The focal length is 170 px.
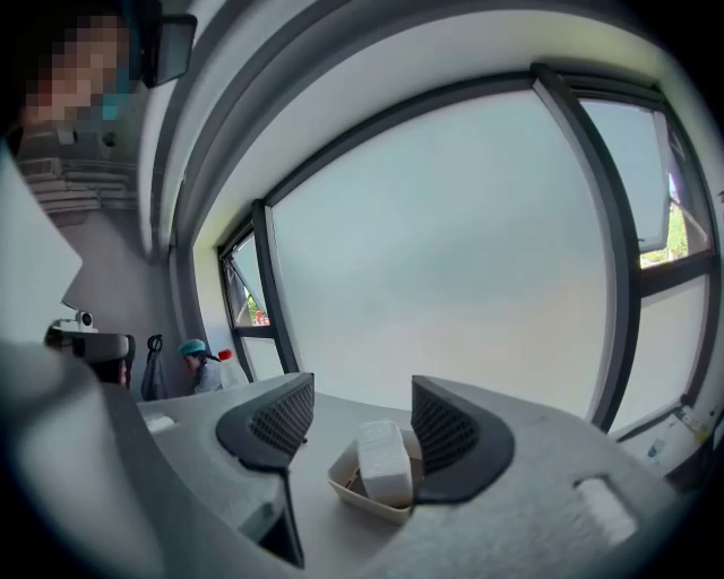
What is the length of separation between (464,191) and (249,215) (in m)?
1.351

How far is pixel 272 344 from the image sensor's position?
1.228 m

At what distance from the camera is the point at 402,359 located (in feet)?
2.383

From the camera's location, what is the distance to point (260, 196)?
94.1cm

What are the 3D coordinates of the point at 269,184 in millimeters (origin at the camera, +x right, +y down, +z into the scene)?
(-567, -637, 865)

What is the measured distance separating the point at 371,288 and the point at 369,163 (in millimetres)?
583

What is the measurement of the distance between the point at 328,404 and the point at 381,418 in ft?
0.570

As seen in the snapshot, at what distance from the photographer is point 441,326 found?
0.630 metres

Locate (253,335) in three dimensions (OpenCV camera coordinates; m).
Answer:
(-0.903, 0.371, 1.249)

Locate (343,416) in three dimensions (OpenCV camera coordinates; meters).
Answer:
(-0.053, 0.329, 0.386)

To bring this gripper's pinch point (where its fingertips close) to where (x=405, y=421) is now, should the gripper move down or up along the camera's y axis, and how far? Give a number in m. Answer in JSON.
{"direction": "down", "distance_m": 0.251}

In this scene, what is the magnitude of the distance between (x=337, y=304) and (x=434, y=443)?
0.810 m

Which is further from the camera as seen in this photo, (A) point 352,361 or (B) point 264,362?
(B) point 264,362

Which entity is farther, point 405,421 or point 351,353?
point 351,353

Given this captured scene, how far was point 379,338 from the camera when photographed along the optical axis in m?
0.769

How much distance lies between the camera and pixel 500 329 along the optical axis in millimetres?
522

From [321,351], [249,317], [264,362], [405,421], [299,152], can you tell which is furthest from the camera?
[249,317]

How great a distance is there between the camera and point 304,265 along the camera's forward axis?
37.24 inches

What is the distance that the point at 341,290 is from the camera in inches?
33.12

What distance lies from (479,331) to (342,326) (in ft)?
2.041

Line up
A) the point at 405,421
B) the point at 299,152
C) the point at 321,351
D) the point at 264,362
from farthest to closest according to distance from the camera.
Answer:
the point at 264,362 → the point at 321,351 → the point at 299,152 → the point at 405,421

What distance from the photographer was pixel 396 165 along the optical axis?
0.629 meters

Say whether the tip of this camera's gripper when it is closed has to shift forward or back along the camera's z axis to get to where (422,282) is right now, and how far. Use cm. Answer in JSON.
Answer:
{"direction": "forward", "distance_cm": 54.2}

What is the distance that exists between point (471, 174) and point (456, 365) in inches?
29.15

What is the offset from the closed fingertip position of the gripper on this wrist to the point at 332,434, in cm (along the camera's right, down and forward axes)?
(-6.6, 27.9, 21.6)

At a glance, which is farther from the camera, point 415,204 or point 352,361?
point 352,361

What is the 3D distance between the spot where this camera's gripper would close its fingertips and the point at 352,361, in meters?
0.825
